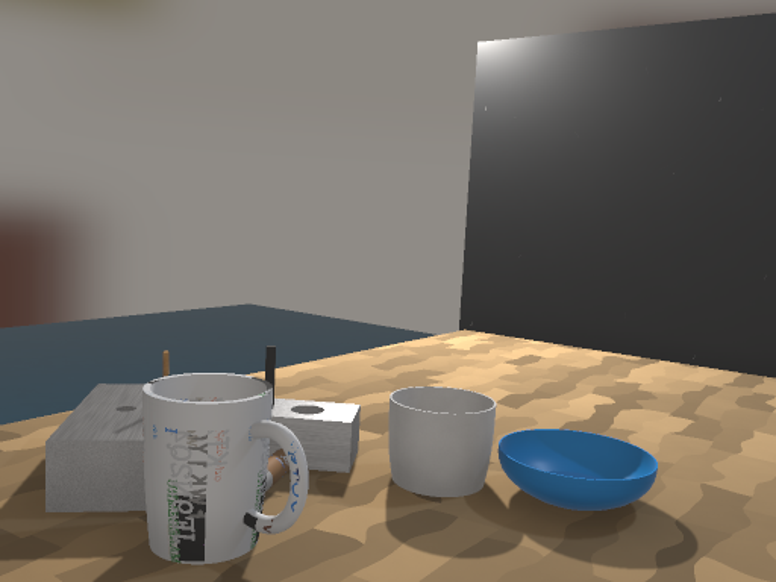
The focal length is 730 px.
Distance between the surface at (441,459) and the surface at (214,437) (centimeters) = 18.9 centimeters
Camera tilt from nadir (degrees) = 84°
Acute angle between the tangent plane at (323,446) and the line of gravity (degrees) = 0°
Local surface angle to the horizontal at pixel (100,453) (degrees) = 90°
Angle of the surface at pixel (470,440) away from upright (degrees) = 2°
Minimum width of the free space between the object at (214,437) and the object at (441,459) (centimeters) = 11.8 centimeters
